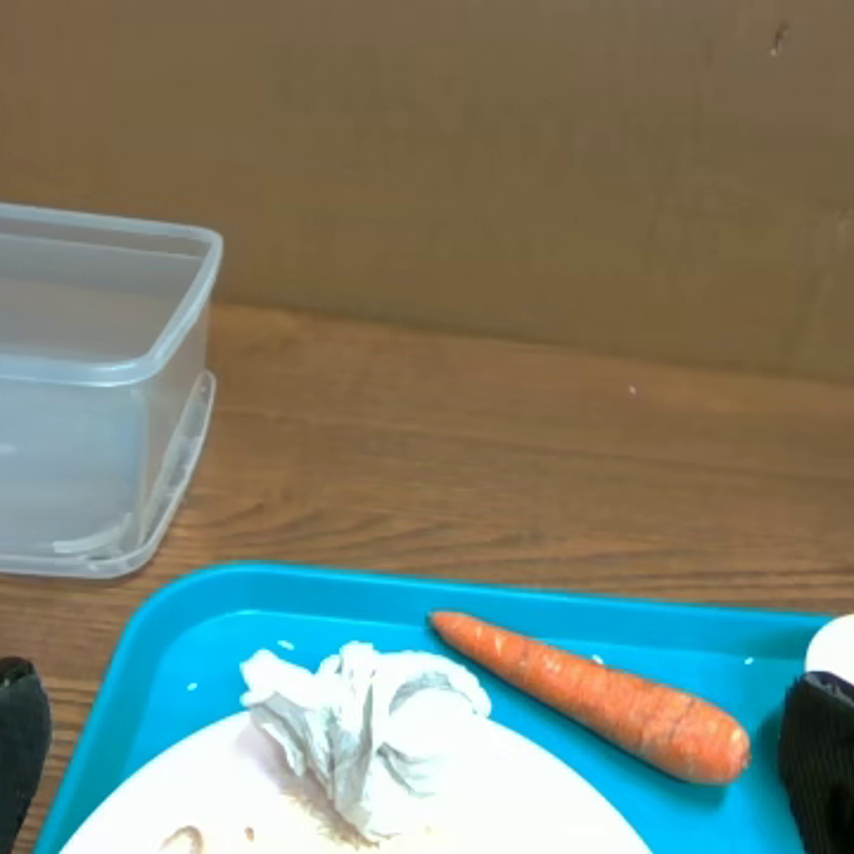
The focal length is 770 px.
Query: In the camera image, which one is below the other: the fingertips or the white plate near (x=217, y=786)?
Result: The white plate near (x=217, y=786)
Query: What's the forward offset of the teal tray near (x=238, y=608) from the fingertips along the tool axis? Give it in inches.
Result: 7.3 inches
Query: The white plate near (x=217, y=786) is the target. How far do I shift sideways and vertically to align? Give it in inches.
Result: Left 2.5 inches; down 5.5 inches
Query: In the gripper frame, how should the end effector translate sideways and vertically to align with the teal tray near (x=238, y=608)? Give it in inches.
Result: Left 2.9 inches; down 5.4 inches
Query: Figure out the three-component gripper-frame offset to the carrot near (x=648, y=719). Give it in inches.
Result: Right 3.3 inches; down 5.7 inches; forward 5.2 inches
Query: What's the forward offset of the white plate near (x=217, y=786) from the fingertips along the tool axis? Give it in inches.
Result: 3.9 inches
